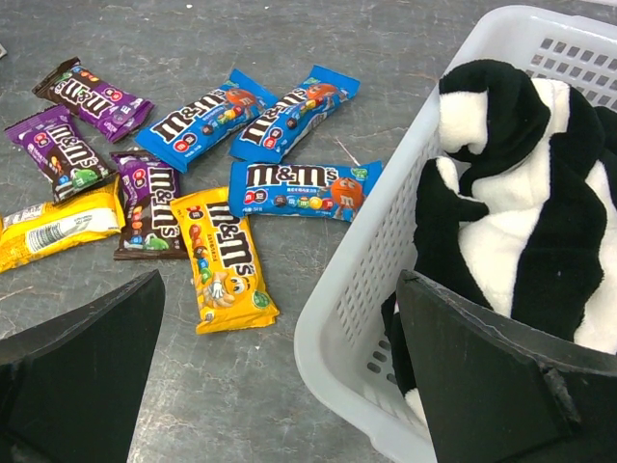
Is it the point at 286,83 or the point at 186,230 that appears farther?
the point at 286,83

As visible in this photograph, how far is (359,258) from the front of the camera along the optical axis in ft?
0.812

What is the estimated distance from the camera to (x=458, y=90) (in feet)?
0.942

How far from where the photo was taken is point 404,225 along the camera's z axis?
31.2 cm

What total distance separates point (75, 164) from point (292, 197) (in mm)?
202

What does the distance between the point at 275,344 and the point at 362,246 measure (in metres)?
0.124

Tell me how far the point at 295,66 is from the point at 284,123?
0.114m

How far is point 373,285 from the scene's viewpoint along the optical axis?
0.295 metres

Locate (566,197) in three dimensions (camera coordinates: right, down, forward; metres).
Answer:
(0.160, -0.021, 0.268)

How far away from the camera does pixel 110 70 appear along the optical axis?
46.0cm

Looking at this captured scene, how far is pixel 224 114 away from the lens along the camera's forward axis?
15.52 inches

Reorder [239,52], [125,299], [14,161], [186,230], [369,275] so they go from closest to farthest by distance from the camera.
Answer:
[125,299], [369,275], [186,230], [14,161], [239,52]

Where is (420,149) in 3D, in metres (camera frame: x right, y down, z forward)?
(0.075, -0.055, 0.284)

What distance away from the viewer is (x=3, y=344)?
0.259ft

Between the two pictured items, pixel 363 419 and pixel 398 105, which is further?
pixel 398 105

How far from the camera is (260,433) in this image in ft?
0.966

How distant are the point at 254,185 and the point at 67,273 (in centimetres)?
18.0
